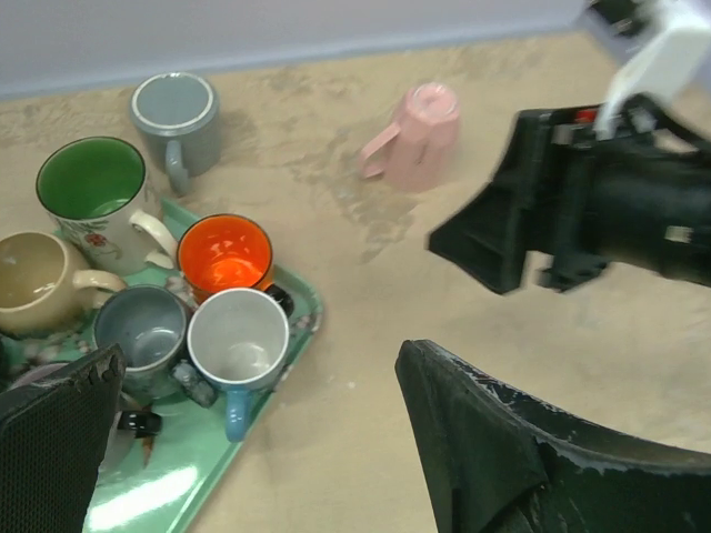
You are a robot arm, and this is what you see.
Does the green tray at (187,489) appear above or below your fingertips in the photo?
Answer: below
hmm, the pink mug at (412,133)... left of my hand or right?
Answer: right
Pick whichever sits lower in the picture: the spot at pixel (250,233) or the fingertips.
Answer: the fingertips
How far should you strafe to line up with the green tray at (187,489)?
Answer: left by 0.091 m
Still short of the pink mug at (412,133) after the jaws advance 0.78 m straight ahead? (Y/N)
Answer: N
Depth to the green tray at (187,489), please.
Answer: ~0.426 m
